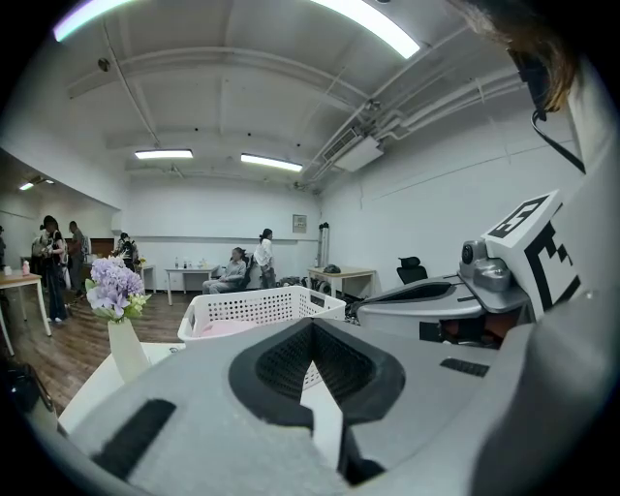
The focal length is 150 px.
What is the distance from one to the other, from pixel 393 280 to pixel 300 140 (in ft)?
10.979

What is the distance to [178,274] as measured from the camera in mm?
2999

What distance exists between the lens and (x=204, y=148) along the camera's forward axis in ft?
8.075

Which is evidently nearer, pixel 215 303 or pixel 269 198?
pixel 215 303

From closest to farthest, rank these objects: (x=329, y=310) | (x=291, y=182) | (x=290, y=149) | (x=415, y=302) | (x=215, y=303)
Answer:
(x=415, y=302)
(x=329, y=310)
(x=215, y=303)
(x=290, y=149)
(x=291, y=182)

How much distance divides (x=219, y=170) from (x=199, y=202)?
1.005 meters

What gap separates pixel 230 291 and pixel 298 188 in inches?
134.45

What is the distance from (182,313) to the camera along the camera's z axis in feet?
6.660

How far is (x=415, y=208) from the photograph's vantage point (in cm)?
198.1

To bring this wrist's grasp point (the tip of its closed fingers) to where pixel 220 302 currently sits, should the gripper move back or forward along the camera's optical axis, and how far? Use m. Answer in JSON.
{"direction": "forward", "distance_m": 0.266}

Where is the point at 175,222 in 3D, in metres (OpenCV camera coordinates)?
(-3.394, -0.633, 2.933)

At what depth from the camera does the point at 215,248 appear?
3.447 metres

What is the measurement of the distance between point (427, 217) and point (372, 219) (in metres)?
1.105

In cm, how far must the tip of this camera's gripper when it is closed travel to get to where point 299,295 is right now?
41.9

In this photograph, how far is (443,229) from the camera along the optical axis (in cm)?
160.1

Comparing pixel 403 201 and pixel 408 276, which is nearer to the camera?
pixel 408 276

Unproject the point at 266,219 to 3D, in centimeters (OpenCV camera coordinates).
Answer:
(-119.3, -78.5, 400.3)

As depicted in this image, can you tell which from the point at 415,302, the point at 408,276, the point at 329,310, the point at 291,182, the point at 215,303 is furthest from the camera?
the point at 291,182

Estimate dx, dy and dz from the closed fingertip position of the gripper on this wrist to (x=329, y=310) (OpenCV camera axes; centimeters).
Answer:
(3.7, 8.4, 19.0)

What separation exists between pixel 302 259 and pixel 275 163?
2.808 meters

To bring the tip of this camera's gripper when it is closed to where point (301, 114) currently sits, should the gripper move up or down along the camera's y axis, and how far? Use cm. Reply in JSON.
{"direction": "up", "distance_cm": 240.4}

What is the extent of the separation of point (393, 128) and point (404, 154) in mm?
573

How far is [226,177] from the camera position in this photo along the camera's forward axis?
11.432 feet

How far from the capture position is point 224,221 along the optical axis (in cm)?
351.1

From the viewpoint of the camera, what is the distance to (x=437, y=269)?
65.56 inches

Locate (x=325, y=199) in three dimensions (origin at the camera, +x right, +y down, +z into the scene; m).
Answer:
(0.516, -1.472, 4.321)

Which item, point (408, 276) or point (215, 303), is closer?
point (215, 303)
